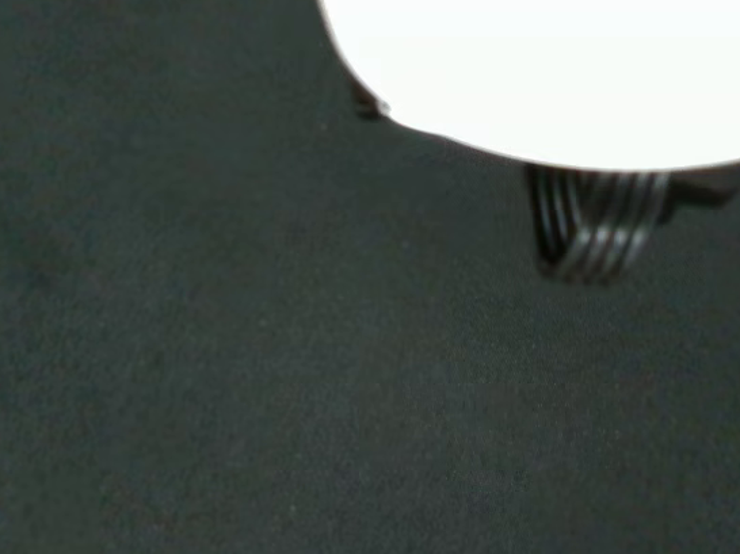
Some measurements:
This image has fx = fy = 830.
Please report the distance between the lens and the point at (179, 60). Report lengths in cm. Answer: 26.2 cm.
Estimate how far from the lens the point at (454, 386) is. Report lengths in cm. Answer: 25.4 cm.
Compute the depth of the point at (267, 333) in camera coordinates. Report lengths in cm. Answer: 26.1 cm.
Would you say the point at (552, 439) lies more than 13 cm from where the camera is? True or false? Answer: True.
